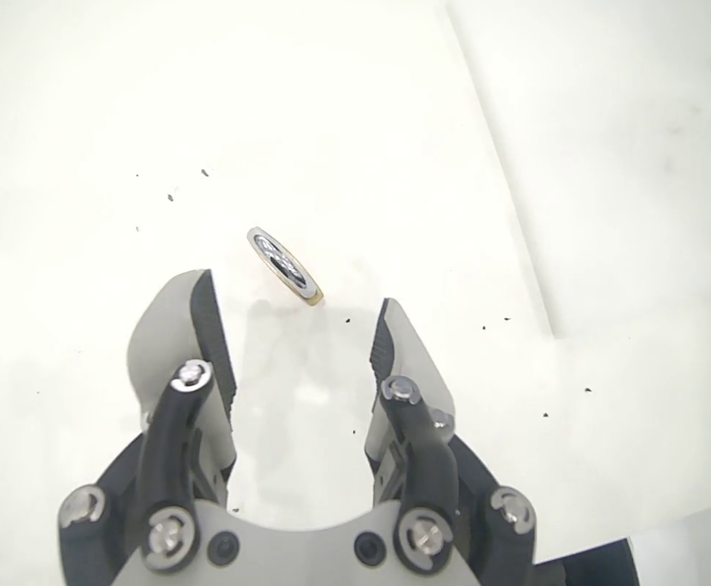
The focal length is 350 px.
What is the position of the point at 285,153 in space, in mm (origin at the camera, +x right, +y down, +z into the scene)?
(-39, -77, 192)

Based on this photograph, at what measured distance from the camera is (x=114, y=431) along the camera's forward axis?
181 millimetres

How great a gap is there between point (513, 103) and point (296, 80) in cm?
12.1

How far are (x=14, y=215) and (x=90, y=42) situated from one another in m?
0.111

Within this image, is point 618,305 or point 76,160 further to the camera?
point 618,305

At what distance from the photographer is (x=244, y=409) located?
189mm

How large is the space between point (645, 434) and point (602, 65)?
214 millimetres

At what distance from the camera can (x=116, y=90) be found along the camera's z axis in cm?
18.1

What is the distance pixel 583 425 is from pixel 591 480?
34 millimetres

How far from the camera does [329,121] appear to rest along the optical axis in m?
0.195

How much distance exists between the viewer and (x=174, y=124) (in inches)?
7.28

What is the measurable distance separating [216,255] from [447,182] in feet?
0.440

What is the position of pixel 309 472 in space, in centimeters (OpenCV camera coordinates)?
(-2.5, 10.3, 19.3)

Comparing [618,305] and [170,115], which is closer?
[170,115]

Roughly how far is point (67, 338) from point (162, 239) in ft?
0.271

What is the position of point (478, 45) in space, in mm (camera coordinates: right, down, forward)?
(69, -138, 204)

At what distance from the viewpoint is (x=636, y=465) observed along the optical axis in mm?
212

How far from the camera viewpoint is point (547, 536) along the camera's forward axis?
206mm

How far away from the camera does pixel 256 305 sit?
19.0 cm

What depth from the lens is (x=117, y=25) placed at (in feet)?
0.594
